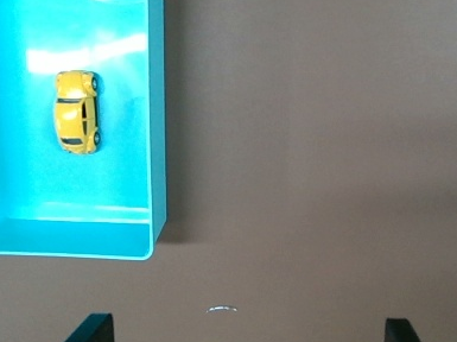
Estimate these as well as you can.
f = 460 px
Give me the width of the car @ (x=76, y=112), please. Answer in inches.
Best guess: 1.9 inches.
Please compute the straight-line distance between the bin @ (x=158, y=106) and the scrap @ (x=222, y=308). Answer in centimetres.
29.5 centimetres
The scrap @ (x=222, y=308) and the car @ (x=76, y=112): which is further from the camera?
The farther one is the scrap.
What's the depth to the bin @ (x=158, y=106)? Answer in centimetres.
Maybe 55.3 centimetres.
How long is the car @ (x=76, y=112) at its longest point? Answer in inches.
Somewhere around 4.1 inches.
